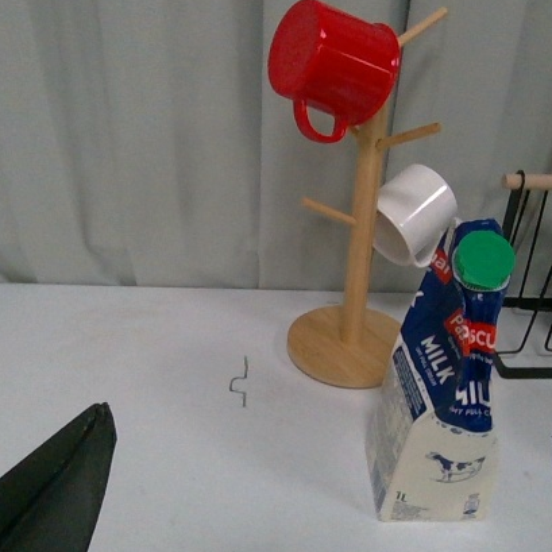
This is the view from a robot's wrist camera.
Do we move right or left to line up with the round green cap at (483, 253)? I'd say right.
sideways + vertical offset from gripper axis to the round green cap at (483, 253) Shift 4.0 in to the right and 2.1 in down.
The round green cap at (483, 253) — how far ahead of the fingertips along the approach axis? Close to 7.0 in.
